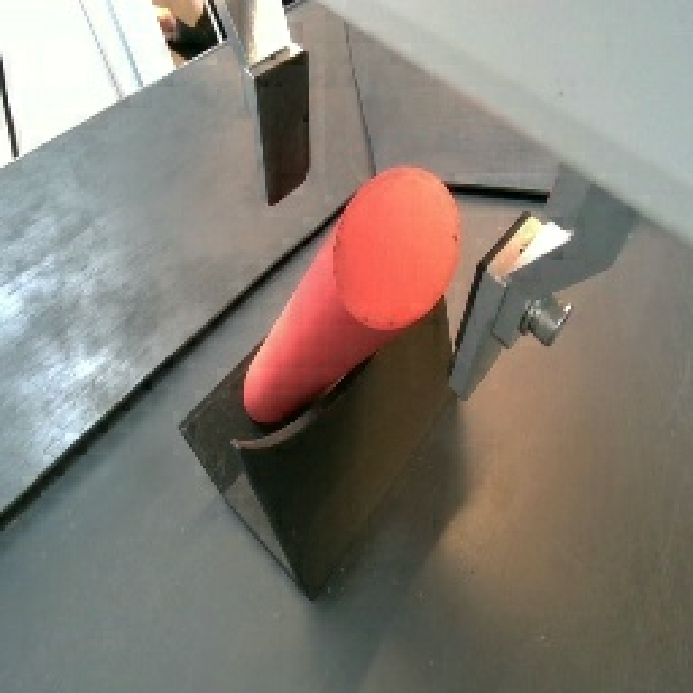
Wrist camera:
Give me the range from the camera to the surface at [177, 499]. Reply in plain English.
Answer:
The estimated depth of the surface at [177, 499] from the camera is 26.0 cm.
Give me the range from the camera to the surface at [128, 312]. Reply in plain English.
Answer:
The estimated depth of the surface at [128, 312] from the camera is 36.1 cm.
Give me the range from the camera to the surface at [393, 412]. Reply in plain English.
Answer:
The estimated depth of the surface at [393, 412] from the camera is 20.5 cm.
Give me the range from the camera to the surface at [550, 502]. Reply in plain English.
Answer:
The estimated depth of the surface at [550, 502] from the camera is 18.3 cm.
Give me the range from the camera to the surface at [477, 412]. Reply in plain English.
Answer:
The estimated depth of the surface at [477, 412] from the camera is 22.7 cm.
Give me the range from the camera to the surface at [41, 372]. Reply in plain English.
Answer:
The estimated depth of the surface at [41, 372] from the camera is 32.9 cm.
